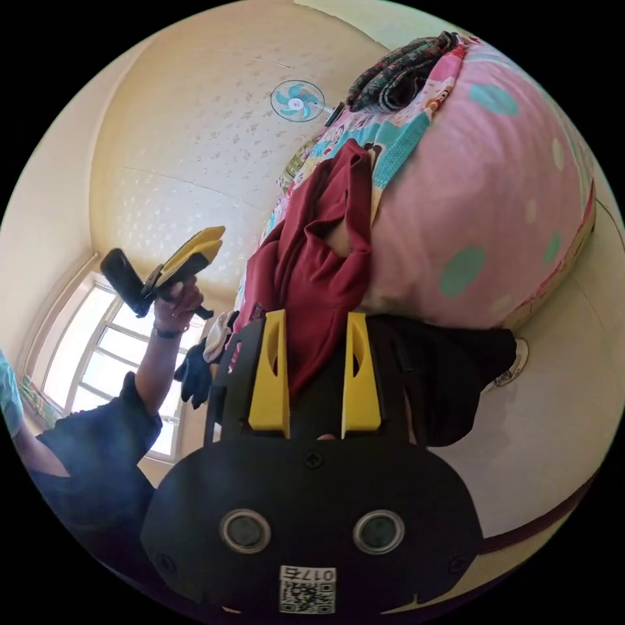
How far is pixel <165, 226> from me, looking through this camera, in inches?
It's roughly 66.2 in from the lens.
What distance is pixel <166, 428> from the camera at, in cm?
Depth: 141.8 cm.
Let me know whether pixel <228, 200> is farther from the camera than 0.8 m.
Yep
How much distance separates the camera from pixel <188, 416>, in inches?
Around 62.3 in.
